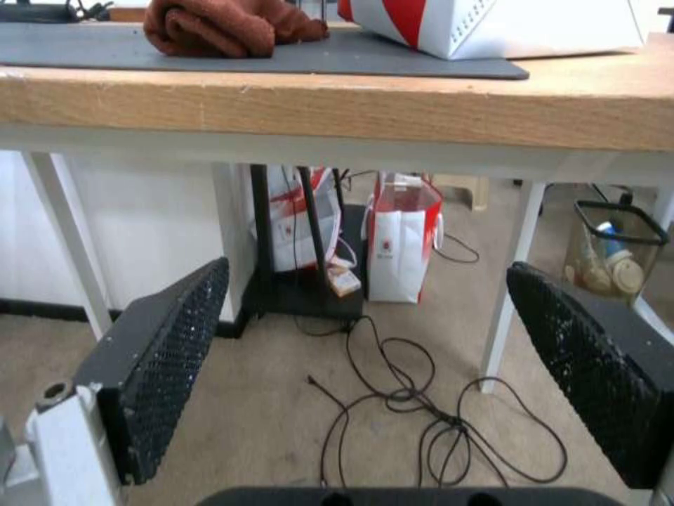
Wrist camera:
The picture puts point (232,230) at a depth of 109.6 cm.
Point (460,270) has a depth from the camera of 145.4 cm.
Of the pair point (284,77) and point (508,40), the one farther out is point (508,40).
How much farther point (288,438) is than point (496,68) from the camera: 70.4 cm.
